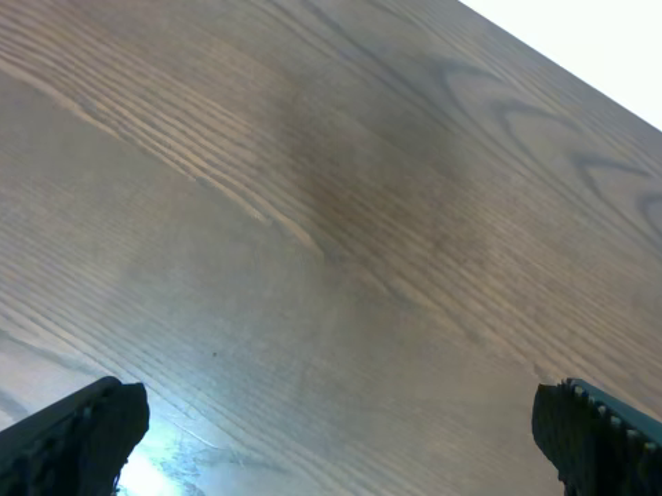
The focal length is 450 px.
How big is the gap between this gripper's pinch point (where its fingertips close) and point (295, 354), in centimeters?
32.2

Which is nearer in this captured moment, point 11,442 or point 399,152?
point 11,442

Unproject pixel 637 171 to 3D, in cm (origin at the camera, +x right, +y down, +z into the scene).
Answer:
(36.4, -9.1, 51.7)

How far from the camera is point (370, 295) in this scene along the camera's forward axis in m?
0.43

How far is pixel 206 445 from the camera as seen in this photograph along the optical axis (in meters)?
0.38

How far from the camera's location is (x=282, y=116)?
45.3 cm

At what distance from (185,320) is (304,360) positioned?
0.11 m

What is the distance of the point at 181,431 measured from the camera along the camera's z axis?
381 millimetres

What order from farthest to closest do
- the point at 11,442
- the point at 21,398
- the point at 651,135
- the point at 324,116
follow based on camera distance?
1. the point at 651,135
2. the point at 324,116
3. the point at 21,398
4. the point at 11,442

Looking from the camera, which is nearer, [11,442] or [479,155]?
[11,442]

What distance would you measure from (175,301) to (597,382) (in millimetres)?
428

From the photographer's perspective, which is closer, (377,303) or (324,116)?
(377,303)

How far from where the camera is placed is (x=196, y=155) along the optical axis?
0.43 metres

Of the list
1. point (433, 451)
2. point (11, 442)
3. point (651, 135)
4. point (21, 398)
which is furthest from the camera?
point (651, 135)

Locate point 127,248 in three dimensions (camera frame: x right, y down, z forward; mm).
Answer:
(-181, 1, 403)

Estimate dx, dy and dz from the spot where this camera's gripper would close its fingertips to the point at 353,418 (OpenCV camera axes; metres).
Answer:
(0.019, 0.121, 0.311)

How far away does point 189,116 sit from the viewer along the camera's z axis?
0.44m

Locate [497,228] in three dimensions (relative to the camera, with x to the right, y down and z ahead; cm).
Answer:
(17.6, -2.1, 47.0)

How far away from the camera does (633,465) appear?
65 millimetres

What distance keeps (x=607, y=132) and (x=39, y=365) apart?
633 mm

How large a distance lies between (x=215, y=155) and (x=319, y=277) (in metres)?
0.15

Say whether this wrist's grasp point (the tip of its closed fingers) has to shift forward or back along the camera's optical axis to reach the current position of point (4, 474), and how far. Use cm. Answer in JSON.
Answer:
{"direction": "back", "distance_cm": 3.6}

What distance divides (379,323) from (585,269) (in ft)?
0.79

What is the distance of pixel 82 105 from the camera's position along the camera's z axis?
0.42 meters

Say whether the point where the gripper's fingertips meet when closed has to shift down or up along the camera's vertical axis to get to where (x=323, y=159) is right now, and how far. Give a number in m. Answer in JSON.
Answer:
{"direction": "up", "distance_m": 0.123}

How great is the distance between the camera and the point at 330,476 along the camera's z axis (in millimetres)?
394

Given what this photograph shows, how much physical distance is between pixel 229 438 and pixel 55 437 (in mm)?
348
